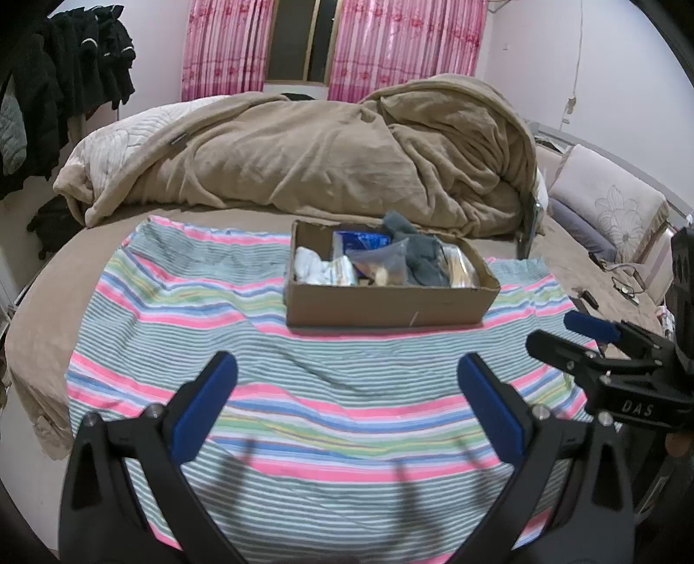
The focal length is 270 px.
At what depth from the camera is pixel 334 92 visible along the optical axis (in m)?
2.234

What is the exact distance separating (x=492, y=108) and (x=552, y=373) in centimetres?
56.5

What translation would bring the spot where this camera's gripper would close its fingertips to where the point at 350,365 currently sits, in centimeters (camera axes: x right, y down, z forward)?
(0.6, 4.9, 12.5)

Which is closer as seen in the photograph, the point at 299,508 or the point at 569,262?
the point at 299,508

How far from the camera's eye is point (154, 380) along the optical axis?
20.3 centimetres

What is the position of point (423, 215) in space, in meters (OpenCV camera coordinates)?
(0.172, -0.145, 0.560)

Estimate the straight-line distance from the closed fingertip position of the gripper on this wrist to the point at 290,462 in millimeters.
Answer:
95

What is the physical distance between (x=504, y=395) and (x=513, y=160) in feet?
2.303

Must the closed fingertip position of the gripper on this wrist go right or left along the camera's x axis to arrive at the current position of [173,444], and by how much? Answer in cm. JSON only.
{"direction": "left", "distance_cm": 5.1}

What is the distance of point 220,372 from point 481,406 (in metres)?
0.103

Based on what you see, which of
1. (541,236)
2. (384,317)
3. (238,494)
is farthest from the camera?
(541,236)

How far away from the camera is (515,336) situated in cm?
31.1

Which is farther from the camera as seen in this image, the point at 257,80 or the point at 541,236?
the point at 257,80

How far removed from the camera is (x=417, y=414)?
233 millimetres

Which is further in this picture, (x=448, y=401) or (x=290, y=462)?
(x=448, y=401)

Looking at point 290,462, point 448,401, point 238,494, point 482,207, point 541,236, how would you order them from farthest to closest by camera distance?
1. point 541,236
2. point 482,207
3. point 448,401
4. point 290,462
5. point 238,494

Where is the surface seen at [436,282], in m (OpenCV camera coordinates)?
(0.116, 0.002, 0.325)

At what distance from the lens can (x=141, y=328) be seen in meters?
0.241

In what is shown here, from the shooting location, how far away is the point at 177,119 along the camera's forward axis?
439mm

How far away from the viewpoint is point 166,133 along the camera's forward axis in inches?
16.23

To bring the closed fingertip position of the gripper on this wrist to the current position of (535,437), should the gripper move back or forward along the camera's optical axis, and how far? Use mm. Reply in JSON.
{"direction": "back", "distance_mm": 76}

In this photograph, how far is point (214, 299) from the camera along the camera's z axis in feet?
0.950

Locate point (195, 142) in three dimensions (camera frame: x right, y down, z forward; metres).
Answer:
(-0.318, -0.294, 0.446)

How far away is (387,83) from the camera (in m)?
2.213

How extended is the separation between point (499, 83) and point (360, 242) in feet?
9.916

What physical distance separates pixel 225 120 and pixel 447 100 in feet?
1.741

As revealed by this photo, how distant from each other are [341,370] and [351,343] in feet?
0.124
